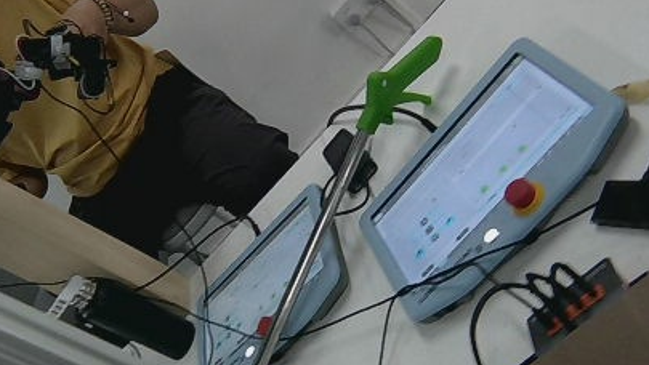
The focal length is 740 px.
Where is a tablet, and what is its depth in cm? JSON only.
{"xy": [537, 125], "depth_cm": 77.6}
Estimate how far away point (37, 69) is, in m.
1.07
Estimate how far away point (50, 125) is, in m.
1.57
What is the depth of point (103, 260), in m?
1.25
